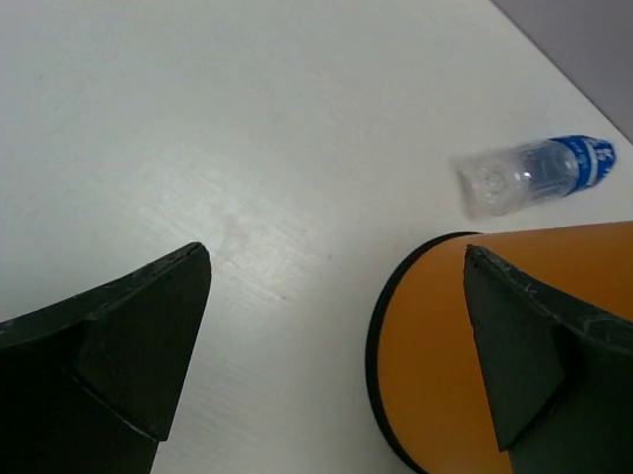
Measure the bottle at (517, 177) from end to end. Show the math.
Real size ≈ 17.1 cm
Edges: (462, 191), (615, 153)
Size in pixels = √((615 − 462)² + (191 − 153)²) = 158 px
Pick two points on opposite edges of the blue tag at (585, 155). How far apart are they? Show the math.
Real size ≈ 5.5 cm
Edges: (579, 135), (595, 184)
Size in pixels = √((595 − 579)² + (184 − 135)²) = 52 px
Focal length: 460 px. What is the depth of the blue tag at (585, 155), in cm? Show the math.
Distance = focal length × real size ÷ size in pixels = 460 × 5.5 ÷ 52 = 48.7 cm
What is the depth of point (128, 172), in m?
0.328
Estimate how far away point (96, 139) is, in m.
0.322
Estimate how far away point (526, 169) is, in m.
0.445
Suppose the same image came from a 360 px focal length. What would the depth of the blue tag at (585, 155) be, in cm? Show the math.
Distance = focal length × real size ÷ size in pixels = 360 × 5.5 ÷ 52 = 38.1 cm
